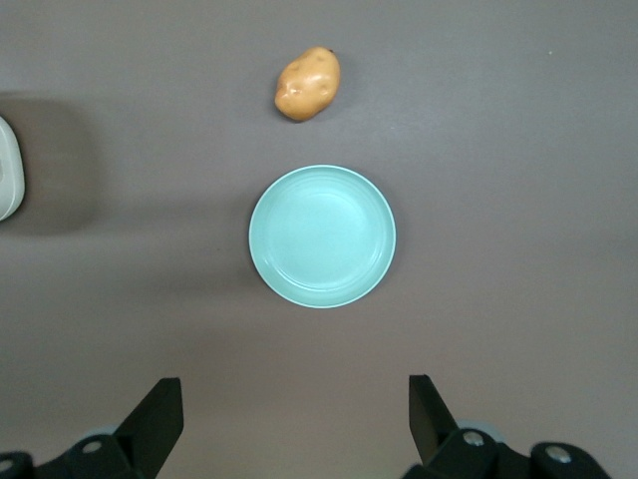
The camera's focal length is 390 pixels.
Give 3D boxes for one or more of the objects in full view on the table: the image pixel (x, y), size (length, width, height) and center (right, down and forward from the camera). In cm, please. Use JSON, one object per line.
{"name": "turquoise plate", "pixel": [322, 236], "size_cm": [19.1, 19.1, 1.6], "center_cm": [0.5, -0.2, 52.6]}

